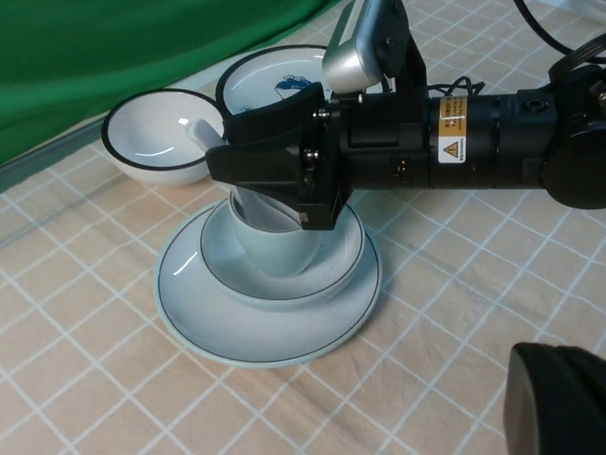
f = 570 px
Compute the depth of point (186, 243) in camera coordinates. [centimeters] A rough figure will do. around 48 cm
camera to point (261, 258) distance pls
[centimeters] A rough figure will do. around 43 cm
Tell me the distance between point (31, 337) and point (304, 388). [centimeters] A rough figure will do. around 21 cm
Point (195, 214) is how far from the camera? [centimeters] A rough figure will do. around 50 cm
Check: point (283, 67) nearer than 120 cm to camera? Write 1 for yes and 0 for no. 1
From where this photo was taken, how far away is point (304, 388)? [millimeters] around 404 mm
